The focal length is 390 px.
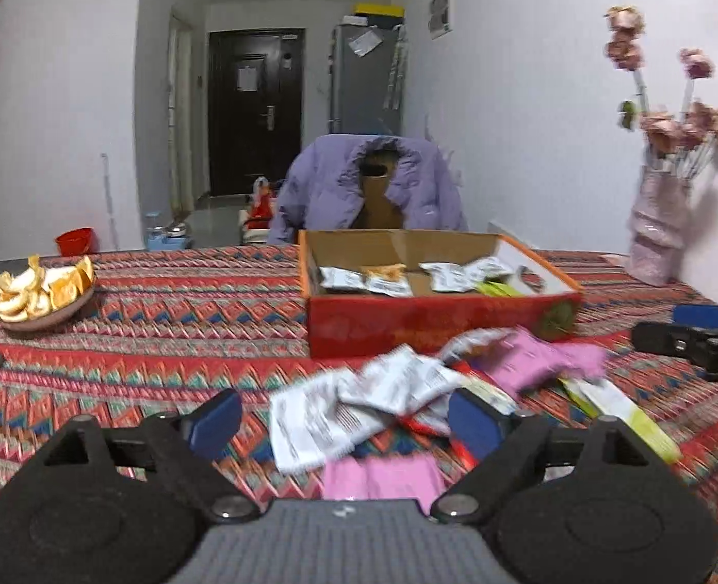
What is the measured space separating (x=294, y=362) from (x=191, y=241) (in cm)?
272.2

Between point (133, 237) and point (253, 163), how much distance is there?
7.516ft

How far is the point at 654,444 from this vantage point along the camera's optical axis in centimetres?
23.9

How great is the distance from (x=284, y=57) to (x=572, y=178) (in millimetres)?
4052

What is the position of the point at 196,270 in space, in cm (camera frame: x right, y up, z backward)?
(-25.4, 3.4, -56.7)

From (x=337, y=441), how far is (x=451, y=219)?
1.130m

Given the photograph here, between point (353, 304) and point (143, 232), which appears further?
point (143, 232)

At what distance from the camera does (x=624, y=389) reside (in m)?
0.343

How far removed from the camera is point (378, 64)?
2634 mm

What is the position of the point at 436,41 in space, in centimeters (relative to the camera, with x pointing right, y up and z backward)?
(49.3, 156.6, -201.7)

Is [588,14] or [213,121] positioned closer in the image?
[588,14]

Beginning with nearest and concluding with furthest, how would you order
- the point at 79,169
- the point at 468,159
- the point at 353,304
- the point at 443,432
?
the point at 443,432 < the point at 353,304 < the point at 468,159 < the point at 79,169

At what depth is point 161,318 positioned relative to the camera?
43.0 cm

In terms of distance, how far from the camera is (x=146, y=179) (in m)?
2.490

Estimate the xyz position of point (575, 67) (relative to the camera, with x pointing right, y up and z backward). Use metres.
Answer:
(0.695, 0.717, -0.936)

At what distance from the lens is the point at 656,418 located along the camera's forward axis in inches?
11.59

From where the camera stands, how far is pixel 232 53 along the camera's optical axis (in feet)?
12.379

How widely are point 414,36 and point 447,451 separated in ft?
9.474

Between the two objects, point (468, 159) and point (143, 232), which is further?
point (143, 232)

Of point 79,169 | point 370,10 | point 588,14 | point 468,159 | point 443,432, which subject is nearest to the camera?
point 443,432

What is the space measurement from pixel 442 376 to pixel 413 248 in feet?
0.984

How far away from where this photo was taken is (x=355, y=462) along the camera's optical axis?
235mm

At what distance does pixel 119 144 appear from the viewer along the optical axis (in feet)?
7.041
